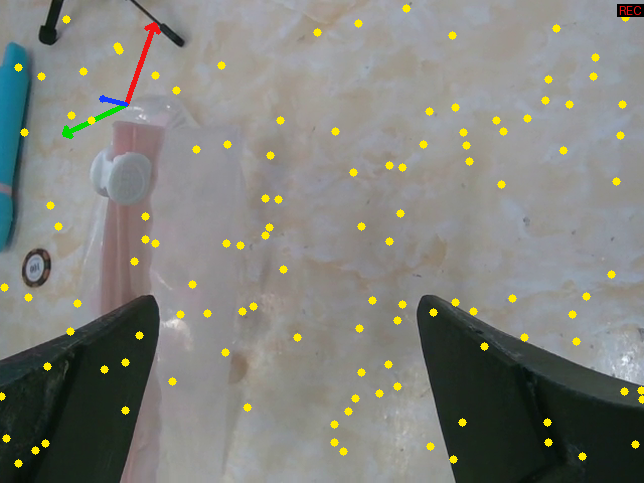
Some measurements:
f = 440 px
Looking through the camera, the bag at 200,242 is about 14 inches away.
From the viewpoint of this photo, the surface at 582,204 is 10 inches away.
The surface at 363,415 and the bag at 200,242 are 7 inches apart.
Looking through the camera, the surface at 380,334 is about 12 inches away.
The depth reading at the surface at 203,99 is 15 inches.
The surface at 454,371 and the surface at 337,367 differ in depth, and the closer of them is the surface at 454,371.
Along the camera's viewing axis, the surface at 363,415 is 11 inches out.
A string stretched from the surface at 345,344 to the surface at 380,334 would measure 1 inch.
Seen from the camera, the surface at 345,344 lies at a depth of 12 inches.
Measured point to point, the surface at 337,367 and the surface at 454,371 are 8 inches apart.
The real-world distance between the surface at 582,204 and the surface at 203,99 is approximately 12 inches.
